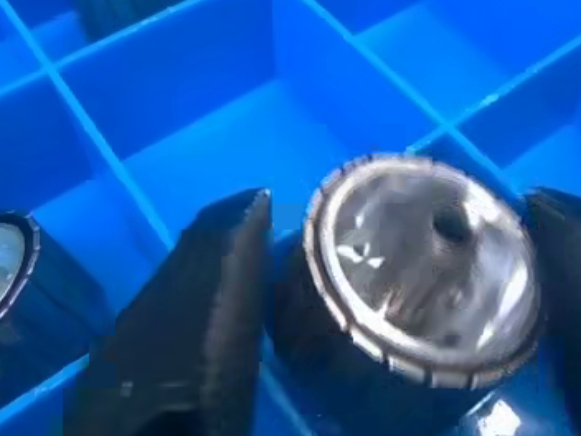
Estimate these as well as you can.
Q: Let me know the depth of the roller @ [418, 274].
A: 9.2 cm
Q: Tell me the distance from the viewpoint to the spot at [507, 304].
A: 9.0 cm
Q: Estimate the camera's range to the spot at [482, 35].
A: 17.1 cm
